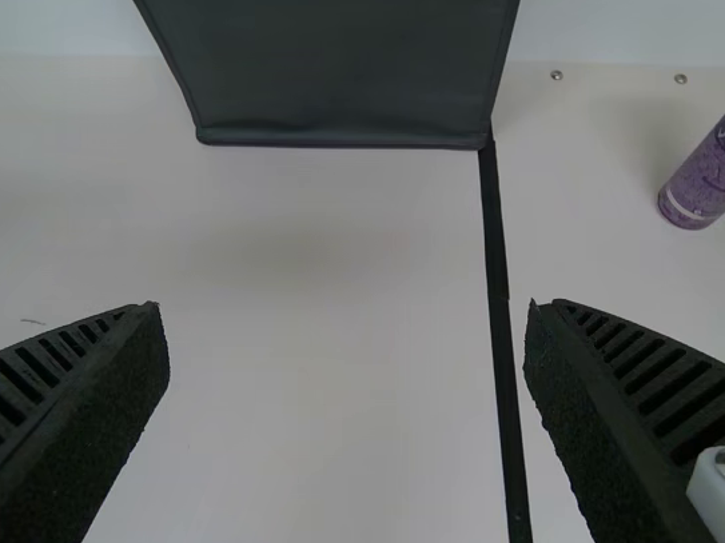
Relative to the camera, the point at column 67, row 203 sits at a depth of 52.0 cm.
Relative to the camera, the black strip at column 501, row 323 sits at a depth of 45.4 cm.
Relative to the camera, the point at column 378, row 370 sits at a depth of 43.9 cm.
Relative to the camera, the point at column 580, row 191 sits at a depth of 51.2 cm.
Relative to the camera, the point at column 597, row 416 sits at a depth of 7.8 cm.
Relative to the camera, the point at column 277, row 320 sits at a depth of 46.1 cm.
